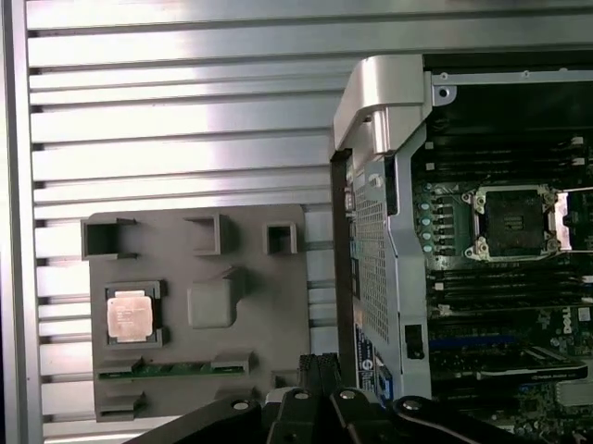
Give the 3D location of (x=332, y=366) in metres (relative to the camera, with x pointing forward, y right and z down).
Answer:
(0.148, 0.015, 0.057)

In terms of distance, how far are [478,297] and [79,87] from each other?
462 mm

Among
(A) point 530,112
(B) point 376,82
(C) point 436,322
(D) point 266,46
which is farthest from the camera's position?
(D) point 266,46

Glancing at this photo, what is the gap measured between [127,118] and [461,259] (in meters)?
0.37

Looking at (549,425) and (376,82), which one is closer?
(376,82)

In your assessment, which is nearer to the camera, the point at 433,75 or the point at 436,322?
the point at 433,75

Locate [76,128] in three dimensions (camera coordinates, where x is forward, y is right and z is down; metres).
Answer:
(0.378, -0.228, -0.103)

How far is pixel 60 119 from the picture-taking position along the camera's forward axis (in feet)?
1.24

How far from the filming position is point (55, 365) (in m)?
0.37

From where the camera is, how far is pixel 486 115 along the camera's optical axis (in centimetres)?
29.9

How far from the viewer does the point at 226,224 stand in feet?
1.19

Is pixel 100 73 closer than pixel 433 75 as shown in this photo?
No

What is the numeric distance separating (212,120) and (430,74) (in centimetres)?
23.5

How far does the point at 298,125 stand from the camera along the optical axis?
0.38 metres

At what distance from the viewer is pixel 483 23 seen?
38.6 centimetres

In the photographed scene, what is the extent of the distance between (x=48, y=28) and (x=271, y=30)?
0.769 ft

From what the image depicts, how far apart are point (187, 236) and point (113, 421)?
7.34 inches

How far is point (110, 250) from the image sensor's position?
36.6 centimetres

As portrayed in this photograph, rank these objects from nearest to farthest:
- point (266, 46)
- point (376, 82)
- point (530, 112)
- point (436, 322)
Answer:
1. point (376, 82)
2. point (530, 112)
3. point (436, 322)
4. point (266, 46)

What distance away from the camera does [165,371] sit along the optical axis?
0.35 m

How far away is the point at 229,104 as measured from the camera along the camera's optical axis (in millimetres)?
381

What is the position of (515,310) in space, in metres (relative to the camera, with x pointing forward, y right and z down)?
(0.363, 0.220, 0.083)

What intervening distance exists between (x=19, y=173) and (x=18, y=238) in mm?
67
